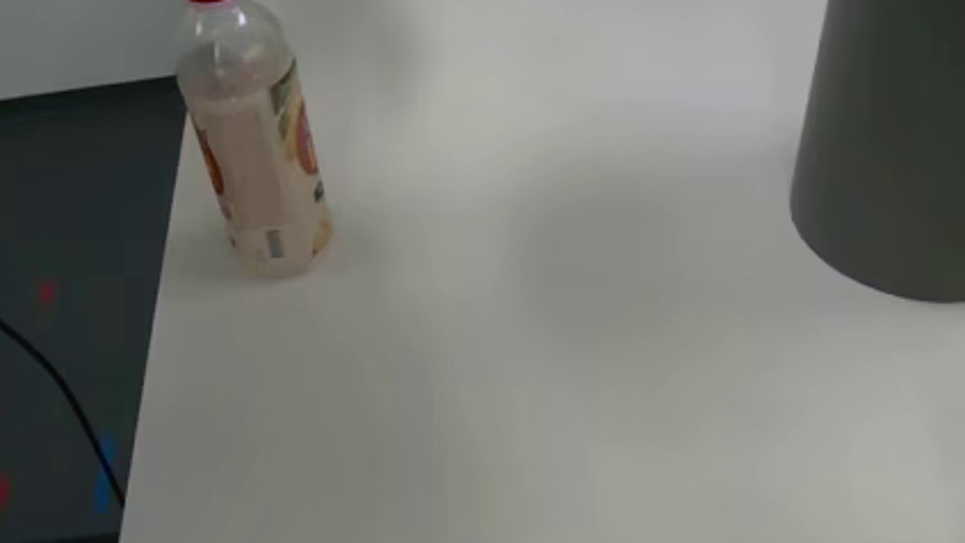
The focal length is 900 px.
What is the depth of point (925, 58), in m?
0.423
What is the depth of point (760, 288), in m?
0.530
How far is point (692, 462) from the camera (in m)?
0.460
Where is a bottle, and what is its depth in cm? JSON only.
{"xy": [236, 74], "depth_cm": 43.3}
